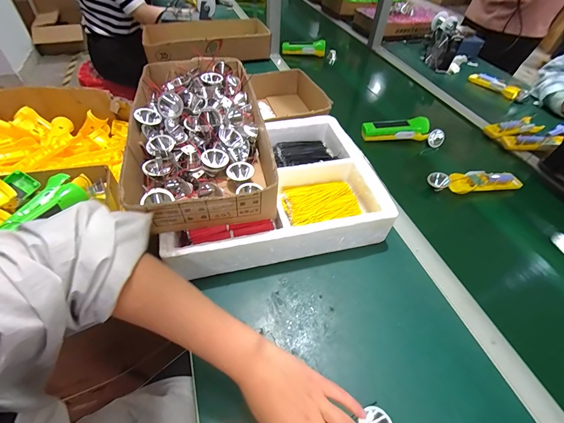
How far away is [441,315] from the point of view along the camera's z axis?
1.466ft

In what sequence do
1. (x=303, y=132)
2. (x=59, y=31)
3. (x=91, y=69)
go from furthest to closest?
1. (x=59, y=31)
2. (x=91, y=69)
3. (x=303, y=132)

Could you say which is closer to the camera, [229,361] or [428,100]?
[229,361]

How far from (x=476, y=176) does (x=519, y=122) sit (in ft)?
1.048

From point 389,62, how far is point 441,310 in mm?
1046

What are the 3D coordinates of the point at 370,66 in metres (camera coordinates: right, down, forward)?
(0.379, -0.620, 1.221)

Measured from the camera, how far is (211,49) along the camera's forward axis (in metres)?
0.946

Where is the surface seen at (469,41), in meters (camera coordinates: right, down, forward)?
(0.698, -0.631, 1.060)

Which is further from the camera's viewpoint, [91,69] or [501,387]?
[91,69]

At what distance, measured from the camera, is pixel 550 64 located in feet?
3.092

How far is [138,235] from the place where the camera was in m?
0.302

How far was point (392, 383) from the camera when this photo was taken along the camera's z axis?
0.383 meters

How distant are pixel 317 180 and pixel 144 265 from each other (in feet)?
1.224

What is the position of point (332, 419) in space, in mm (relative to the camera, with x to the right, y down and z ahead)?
(51, 208, 286)

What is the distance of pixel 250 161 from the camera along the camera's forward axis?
525mm

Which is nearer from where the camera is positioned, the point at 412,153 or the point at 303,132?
the point at 303,132

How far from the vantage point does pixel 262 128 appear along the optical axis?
0.506 m

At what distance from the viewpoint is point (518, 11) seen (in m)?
1.158

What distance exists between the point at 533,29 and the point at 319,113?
1203 millimetres

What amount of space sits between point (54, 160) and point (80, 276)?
584 millimetres

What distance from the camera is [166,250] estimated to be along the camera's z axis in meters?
0.411

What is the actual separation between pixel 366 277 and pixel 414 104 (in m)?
0.958

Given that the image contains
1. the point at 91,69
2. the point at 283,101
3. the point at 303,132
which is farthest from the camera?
the point at 91,69
